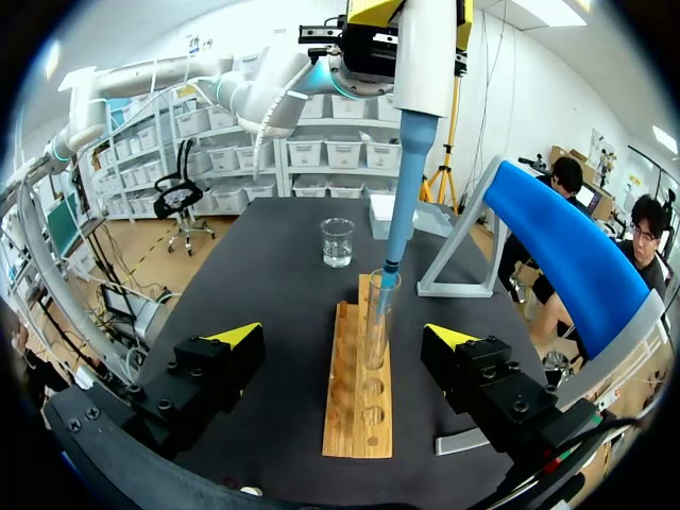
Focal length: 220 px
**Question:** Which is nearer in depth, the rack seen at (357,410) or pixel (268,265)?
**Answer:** the rack seen at (357,410)

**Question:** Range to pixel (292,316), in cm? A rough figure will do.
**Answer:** 36 centimetres

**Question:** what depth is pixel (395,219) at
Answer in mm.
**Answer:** 114 millimetres

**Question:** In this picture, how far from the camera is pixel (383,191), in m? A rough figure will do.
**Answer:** 2.07 metres

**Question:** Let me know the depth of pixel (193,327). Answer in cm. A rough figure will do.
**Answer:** 31 centimetres

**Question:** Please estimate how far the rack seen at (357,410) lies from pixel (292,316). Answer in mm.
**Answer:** 218 millimetres

